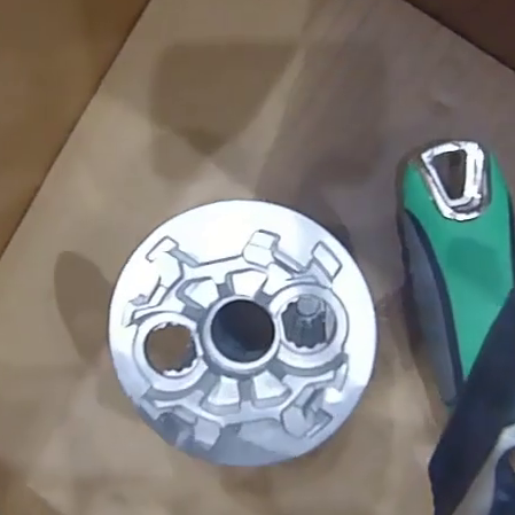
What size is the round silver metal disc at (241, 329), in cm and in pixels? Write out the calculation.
Real size ~ 5.9 cm
Opposite edges: (149, 237), (339, 427)
Size in the image = sqrt((339 - 149)**2 + (427 - 237)**2) = 269 px
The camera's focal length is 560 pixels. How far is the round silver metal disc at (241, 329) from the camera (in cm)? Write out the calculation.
Distance = focal length * real size / size in the image = 560 * 5.9 / 269 = 12.3 cm
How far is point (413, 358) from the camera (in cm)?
17.2
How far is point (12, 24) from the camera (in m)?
0.129
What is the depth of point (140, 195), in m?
0.183
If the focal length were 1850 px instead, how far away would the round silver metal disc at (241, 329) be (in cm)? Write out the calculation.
Distance = focal length * real size / size in the image = 1850 * 5.9 / 269 = 40.6 cm
